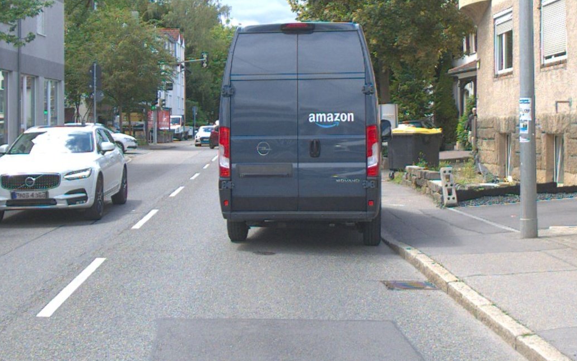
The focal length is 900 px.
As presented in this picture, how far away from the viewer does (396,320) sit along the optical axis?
24.2ft

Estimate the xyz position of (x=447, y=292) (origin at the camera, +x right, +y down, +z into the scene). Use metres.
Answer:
(1.50, 1.00, 8.68)

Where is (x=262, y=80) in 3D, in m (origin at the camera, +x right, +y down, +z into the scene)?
(-0.32, -1.16, 10.97)

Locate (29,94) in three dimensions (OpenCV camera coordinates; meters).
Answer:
(-9.52, -3.00, 32.86)

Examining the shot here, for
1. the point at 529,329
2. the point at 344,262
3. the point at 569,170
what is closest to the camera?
the point at 529,329

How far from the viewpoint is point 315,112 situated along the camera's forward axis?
429 inches

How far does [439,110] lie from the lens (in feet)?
150

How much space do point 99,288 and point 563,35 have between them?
1337 centimetres

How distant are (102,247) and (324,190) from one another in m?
2.89

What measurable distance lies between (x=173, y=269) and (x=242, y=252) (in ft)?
4.99

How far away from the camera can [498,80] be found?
23.3 meters

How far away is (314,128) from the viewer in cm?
1090

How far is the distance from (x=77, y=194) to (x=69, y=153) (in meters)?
1.42

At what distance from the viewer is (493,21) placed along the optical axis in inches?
933

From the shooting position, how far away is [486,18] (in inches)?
957

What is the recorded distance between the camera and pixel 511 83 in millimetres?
22267

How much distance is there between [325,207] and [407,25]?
68.1 feet

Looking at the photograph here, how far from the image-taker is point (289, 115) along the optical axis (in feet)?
35.9

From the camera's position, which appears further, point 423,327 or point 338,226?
point 338,226

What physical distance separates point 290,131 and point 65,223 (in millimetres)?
5383

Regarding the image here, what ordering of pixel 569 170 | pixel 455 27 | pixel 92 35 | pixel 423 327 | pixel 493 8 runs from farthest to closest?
1. pixel 92 35
2. pixel 455 27
3. pixel 493 8
4. pixel 569 170
5. pixel 423 327

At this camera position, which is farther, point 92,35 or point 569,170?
point 92,35

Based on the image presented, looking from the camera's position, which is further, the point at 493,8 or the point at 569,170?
the point at 493,8
